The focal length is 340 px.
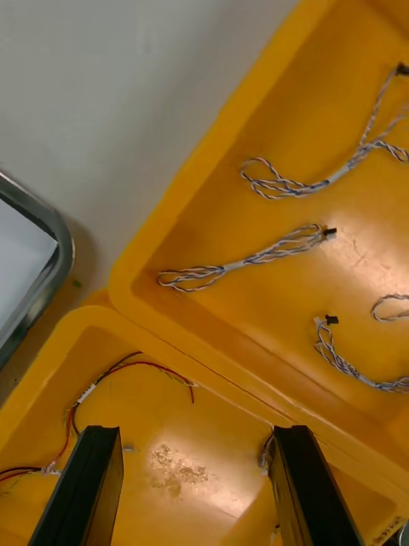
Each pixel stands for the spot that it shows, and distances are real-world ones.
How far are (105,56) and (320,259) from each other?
235 millimetres

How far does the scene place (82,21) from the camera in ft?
0.78

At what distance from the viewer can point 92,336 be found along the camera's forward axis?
11.59 inches

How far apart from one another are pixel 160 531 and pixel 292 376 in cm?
22.8

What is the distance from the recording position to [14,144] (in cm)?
25.4

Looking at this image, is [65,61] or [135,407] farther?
[135,407]

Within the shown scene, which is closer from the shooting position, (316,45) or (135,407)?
(316,45)

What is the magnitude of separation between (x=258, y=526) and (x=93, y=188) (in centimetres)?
39.0

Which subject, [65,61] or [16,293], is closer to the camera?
[65,61]

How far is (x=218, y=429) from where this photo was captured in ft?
1.08

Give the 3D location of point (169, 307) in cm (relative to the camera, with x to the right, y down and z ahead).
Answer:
(-2.0, 2.6, 25.0)

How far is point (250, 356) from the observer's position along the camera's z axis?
276 millimetres

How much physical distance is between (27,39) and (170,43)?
0.10 metres

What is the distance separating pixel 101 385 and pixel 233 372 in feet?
0.44

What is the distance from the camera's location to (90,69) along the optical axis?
0.25 meters

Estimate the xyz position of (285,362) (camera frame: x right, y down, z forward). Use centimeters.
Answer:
(8.3, 8.4, 31.7)

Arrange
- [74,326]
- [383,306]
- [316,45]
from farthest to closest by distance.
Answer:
[383,306], [316,45], [74,326]

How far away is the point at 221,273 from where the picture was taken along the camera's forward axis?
290 millimetres

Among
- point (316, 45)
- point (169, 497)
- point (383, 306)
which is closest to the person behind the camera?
point (316, 45)

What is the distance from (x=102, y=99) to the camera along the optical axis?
0.826ft

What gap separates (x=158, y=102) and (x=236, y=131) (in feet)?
0.29

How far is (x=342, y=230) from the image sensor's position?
0.951 feet

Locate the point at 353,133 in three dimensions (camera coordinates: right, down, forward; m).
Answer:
(0.126, -0.113, 0.270)
